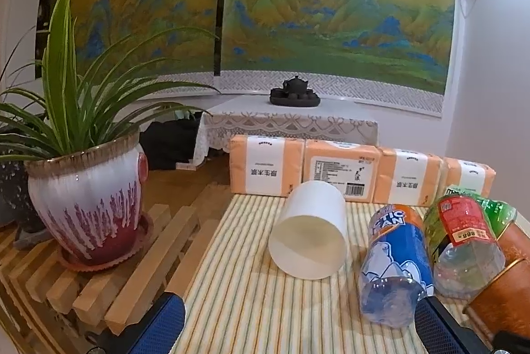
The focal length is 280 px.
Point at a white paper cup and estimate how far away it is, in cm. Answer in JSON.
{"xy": [307, 239], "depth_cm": 26.3}
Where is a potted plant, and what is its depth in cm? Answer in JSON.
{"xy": [85, 161], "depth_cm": 20.8}
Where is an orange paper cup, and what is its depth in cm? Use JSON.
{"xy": [512, 303], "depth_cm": 15.8}
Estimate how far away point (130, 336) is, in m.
0.072
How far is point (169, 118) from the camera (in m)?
1.527
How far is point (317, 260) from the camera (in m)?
0.271
